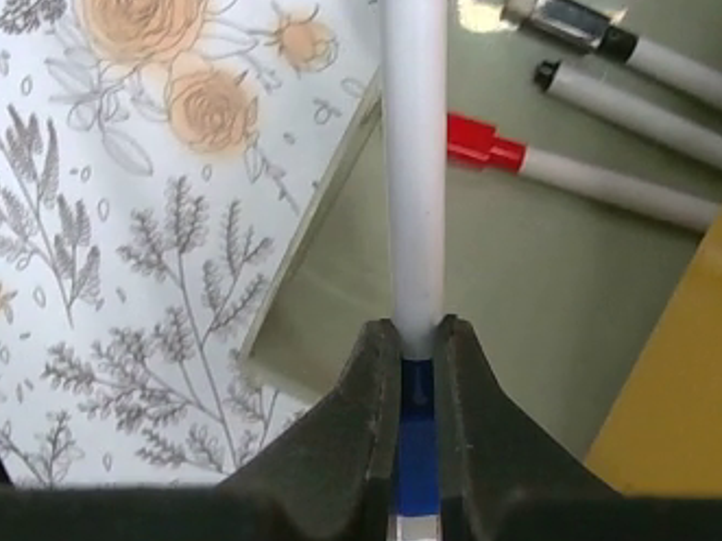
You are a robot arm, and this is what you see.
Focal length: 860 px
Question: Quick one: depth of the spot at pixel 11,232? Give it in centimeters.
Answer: 29.6

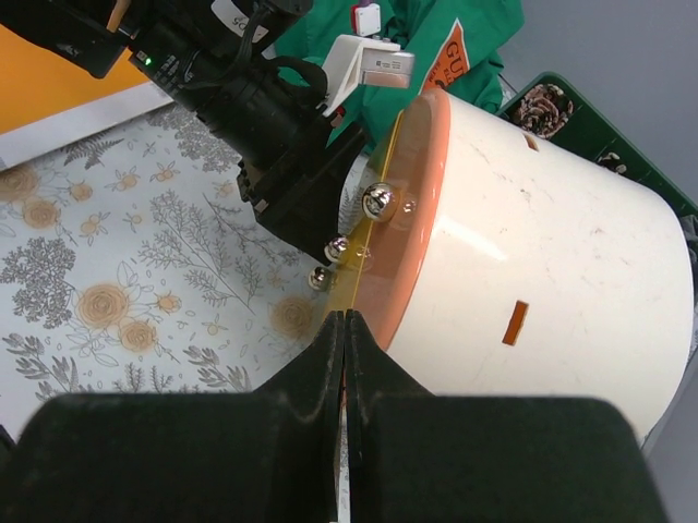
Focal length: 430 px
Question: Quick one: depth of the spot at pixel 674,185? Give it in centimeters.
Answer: 52.2

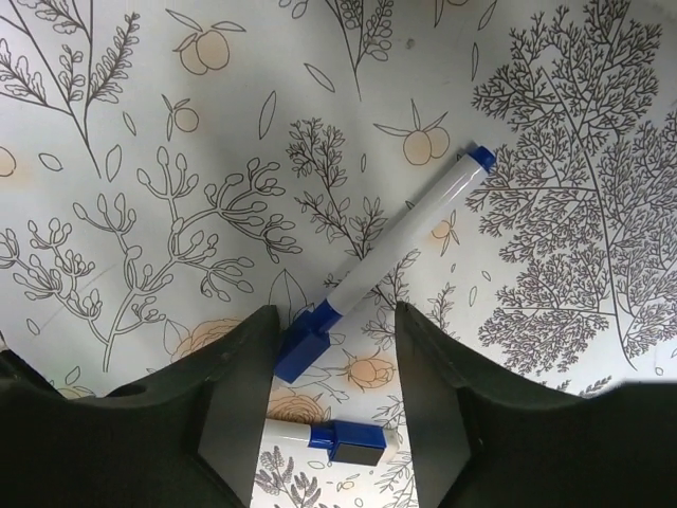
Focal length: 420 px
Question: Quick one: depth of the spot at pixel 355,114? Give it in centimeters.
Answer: 12.3

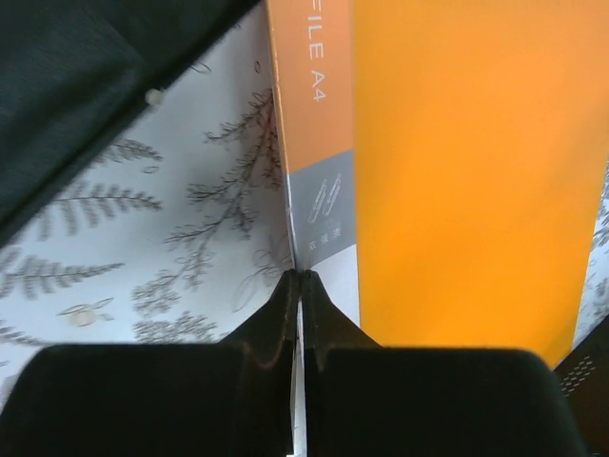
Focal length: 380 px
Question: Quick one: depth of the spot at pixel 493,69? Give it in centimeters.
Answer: 18.3

